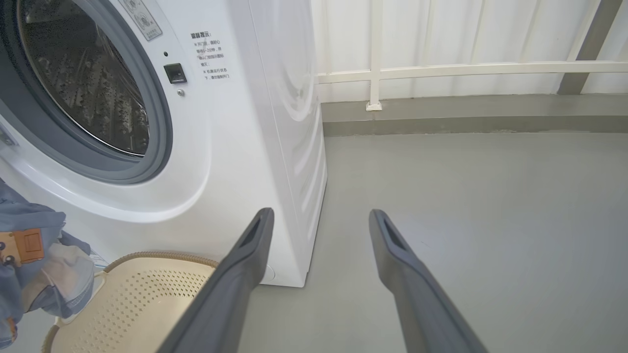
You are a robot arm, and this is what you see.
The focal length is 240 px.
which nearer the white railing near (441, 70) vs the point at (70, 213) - the point at (70, 213)
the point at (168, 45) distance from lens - 25.5 cm
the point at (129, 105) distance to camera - 57.5 cm
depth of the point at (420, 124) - 93.9 cm
